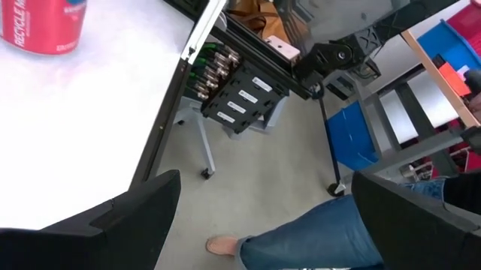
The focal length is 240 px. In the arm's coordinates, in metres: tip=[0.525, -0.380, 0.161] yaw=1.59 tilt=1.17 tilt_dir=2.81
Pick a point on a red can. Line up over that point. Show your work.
Red can: at (40, 22)
Going straight down, the gripper lands at: (140, 252)
Offset right in the picture ≈ -0.143 m
Offset up in the picture ≈ 0.149 m
Picture right, in the arm's axes = (cos(yaw), sin(yaw)) = (cos(1.59), sin(1.59)) = (-0.019, 1.000)
Picture up, in the arm's axes = (-sin(yaw), cos(yaw)) = (-1.000, -0.019)
Move = offset right × picture right + offset up × picture up = -0.143 × (-0.019, 1.000) + 0.149 × (-1.000, -0.019) = (-0.146, -0.146) m
New position = tip + move = (0.525, -0.380) + (-0.146, -0.146) = (0.379, -0.526) m
Length of the move = √((-0.146)² + (-0.146)²) = 0.206 m
Lined up before the move (within 0.02 m)? 0.206 ≥ 0.02, so no
